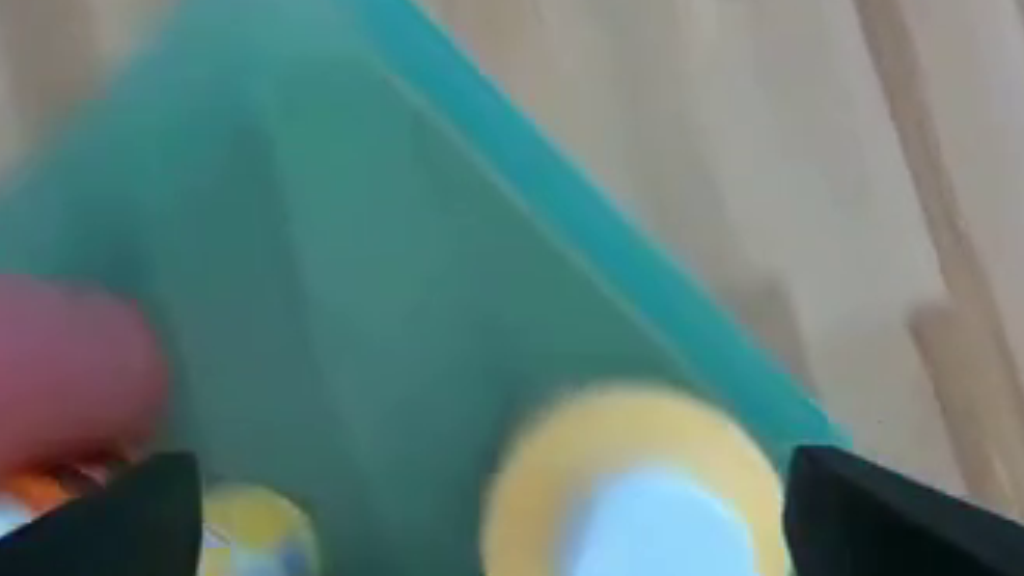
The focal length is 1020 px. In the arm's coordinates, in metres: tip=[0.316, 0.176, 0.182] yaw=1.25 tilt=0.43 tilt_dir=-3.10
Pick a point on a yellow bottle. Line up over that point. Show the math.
Yellow bottle: at (633, 543)
Where the gripper would land: (545, 451)
Gap right in the image ~ 0.013 m
Gap up in the image ~ -0.011 m
Image right, in the arm's axes = (cos(yaw), sin(yaw)) = (cos(1.25), sin(1.25)) = (0.315, 0.949)
Image up, in the arm's axes = (-sin(yaw), cos(yaw)) = (-0.949, 0.315)
Move = gap right * image right + gap up * image up = 0.013 * (0.315, 0.949) + (-0.011) * (-0.949, 0.315) = (0.015, 0.009) m
Target = tip + move = (0.316, 0.176) + (0.015, 0.009) = (0.331, 0.185) m
Distance to move = sqrt(0.015**2 + 0.009**2) = 0.017 m
Lined up before moving (within 0.02 m)? 0.017 < 0.02, so yes
